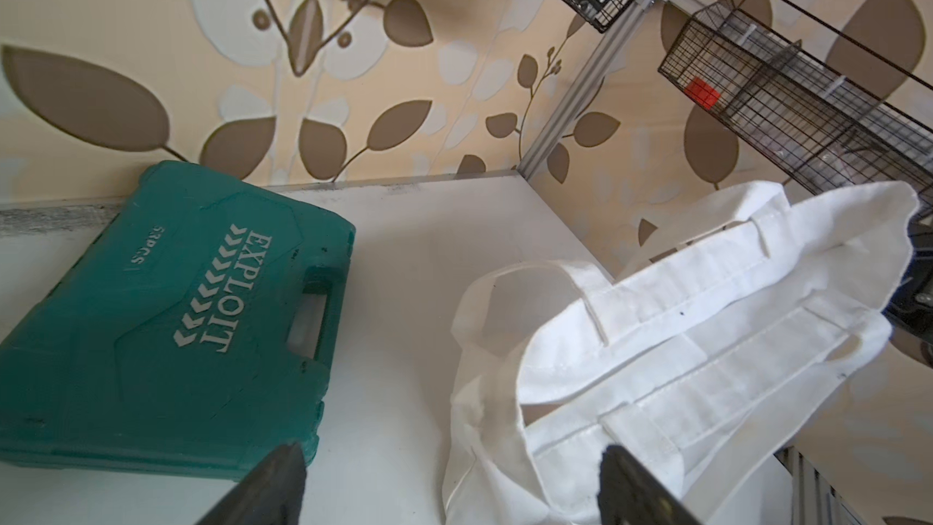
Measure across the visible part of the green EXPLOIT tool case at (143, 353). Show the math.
Real span: about 24.3 cm
Edge pixels: (123, 469), (178, 163)
Span in the image = sqrt((178 - 123)^2 + (469 - 163)^2) = 311 px
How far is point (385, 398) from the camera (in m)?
0.35
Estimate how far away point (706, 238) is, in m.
0.24
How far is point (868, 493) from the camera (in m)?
0.60
